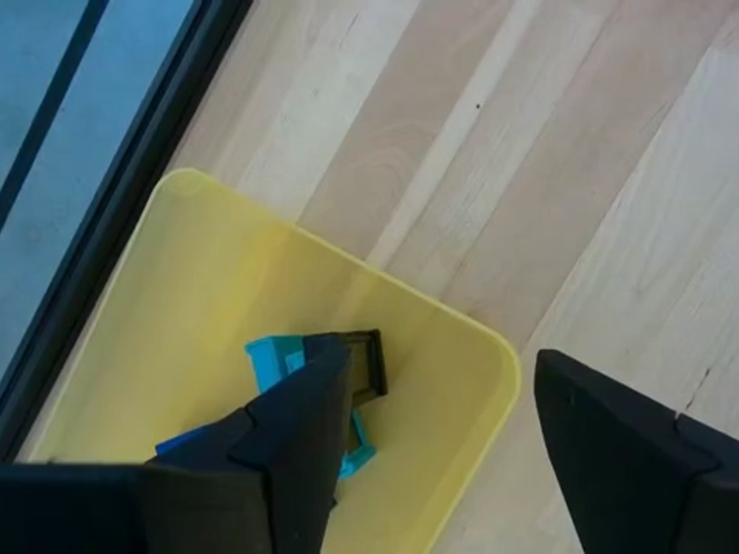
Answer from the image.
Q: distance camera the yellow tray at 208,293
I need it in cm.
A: 30.2 centimetres or so.
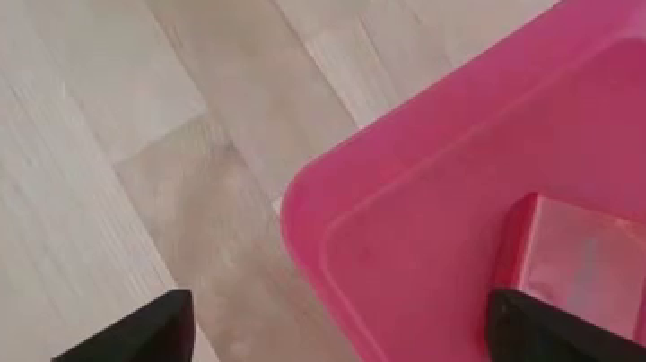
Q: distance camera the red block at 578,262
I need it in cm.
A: 19.7 centimetres or so.
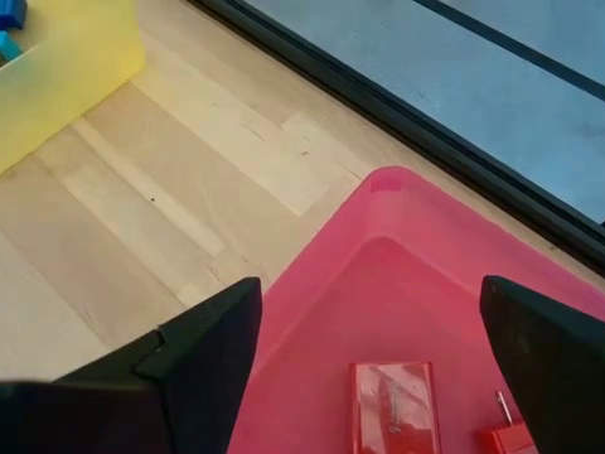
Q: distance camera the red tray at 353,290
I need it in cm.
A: 26.4 centimetres or so.
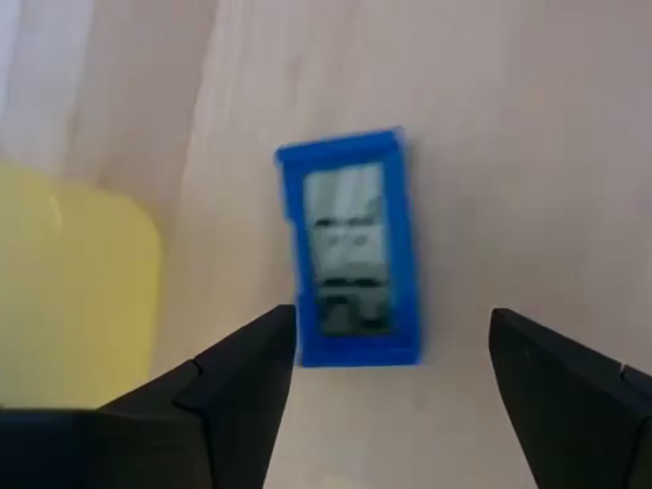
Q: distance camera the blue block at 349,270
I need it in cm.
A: 12.1 centimetres or so.
